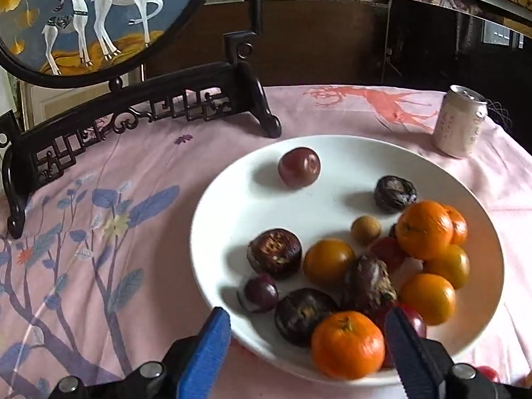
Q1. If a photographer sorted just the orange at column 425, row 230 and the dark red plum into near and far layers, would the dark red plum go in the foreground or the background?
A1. the background

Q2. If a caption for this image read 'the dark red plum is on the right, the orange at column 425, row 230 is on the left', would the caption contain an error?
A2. yes

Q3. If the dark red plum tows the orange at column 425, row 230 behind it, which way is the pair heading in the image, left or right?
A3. left

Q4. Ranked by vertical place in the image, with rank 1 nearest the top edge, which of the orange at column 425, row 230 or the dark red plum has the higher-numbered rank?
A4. the orange

